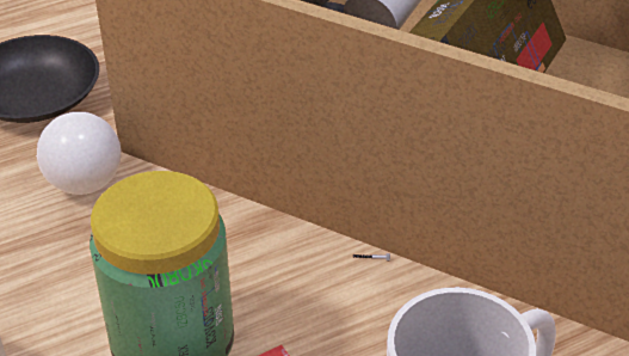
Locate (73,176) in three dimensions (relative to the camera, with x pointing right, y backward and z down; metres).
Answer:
(-0.161, -0.749, -0.001)

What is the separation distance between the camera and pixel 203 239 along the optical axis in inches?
23.45

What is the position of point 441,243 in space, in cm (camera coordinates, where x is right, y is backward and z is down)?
(8.1, -71.1, 4.1)

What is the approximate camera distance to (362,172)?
0.707 metres

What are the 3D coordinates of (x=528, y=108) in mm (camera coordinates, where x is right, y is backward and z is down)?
(117, -611, -38)

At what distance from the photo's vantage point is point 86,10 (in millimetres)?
952

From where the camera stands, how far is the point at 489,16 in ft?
2.464

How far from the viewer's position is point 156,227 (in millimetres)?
600

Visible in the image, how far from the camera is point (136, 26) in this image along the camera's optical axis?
726 millimetres

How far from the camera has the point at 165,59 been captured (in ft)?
2.399

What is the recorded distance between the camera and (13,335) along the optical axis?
69.2 centimetres

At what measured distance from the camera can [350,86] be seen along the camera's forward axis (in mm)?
666
